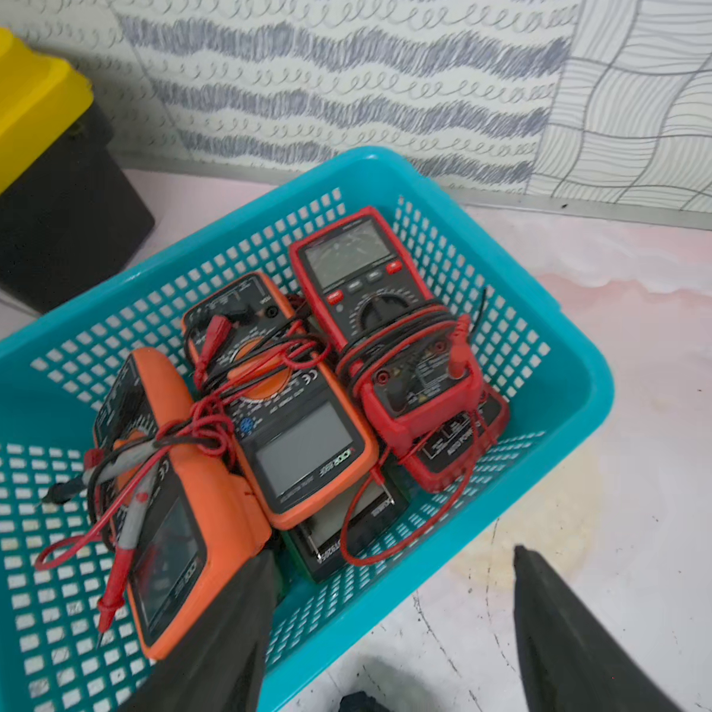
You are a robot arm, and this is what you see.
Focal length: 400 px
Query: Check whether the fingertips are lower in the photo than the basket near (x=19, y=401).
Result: yes
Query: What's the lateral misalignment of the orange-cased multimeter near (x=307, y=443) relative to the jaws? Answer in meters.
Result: 0.053 to the left
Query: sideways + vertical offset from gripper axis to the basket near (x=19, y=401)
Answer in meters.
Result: 0.255 to the left; 0.065 down
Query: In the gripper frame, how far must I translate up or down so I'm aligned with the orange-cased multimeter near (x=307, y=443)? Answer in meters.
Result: 0.077 down
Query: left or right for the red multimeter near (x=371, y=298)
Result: left
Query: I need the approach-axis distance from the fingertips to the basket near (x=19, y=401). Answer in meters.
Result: 0.165
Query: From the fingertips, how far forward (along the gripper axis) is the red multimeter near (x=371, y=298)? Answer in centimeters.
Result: 19.9
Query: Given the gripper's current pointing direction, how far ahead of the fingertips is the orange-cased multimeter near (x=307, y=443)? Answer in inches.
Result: 5.5
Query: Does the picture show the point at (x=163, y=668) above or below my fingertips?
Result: below
